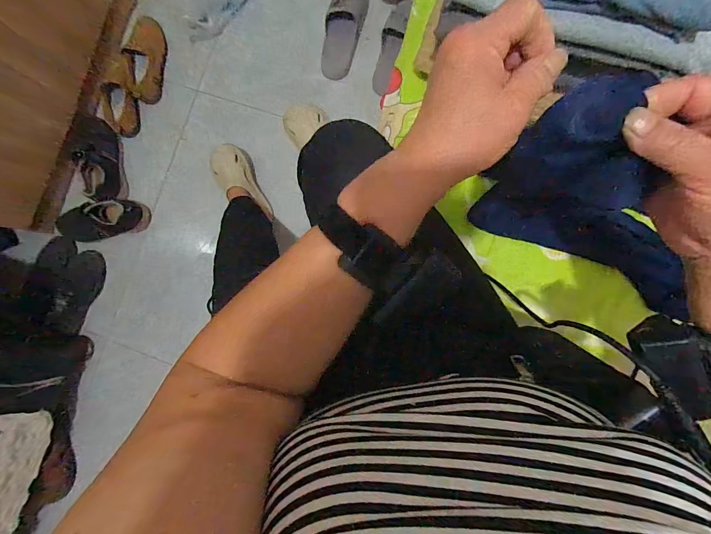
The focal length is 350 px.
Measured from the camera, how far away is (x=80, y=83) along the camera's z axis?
39.90 inches

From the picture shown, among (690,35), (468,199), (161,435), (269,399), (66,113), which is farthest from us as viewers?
(66,113)

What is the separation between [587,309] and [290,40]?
1.170 m

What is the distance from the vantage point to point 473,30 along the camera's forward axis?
0.194m

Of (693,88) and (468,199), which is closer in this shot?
(693,88)

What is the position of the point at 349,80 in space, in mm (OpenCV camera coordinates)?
(-19, -591, 1111)

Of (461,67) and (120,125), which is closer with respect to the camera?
(461,67)

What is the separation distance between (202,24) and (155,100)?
0.268 metres

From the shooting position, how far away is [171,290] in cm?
113.3

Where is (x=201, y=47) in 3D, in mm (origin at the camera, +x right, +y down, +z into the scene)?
(-468, -668, 1071)

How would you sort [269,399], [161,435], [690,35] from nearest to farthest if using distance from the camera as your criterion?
[161,435], [269,399], [690,35]

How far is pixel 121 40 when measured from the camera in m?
1.033

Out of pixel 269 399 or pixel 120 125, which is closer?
pixel 269 399

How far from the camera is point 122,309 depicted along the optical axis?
1012 millimetres

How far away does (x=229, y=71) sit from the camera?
3.655 ft

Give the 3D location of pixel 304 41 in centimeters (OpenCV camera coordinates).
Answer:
(-16.6, -73.9, 115.3)

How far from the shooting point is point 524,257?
1.497 feet

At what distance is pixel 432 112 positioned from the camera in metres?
0.212

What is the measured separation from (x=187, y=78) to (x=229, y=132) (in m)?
0.184

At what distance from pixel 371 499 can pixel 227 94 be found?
1.243 m

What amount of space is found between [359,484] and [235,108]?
3.996ft

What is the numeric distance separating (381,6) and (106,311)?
1.173 metres

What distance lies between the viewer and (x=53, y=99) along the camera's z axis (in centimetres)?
91.2
